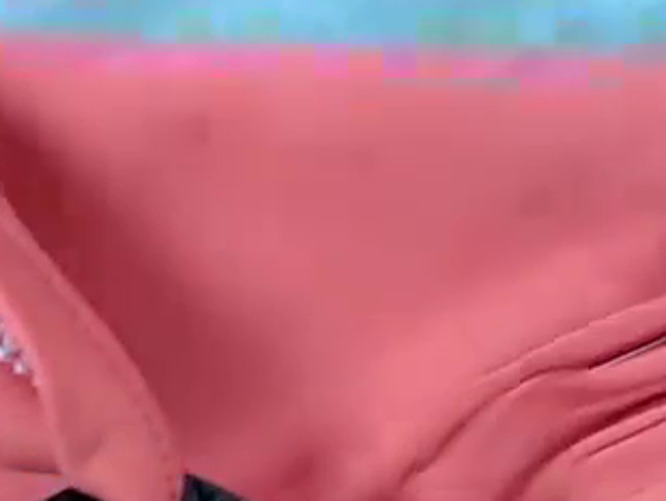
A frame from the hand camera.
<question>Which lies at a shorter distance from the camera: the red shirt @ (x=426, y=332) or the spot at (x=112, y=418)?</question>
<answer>spot at (x=112, y=418)</answer>
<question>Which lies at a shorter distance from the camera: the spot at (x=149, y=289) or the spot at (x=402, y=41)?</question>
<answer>spot at (x=149, y=289)</answer>
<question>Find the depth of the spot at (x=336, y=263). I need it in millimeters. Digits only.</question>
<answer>166</answer>
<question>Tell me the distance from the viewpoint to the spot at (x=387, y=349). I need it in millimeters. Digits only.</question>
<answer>170</answer>
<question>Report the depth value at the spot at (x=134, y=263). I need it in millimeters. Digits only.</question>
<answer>159</answer>
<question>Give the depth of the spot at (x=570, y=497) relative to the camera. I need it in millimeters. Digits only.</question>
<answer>175</answer>
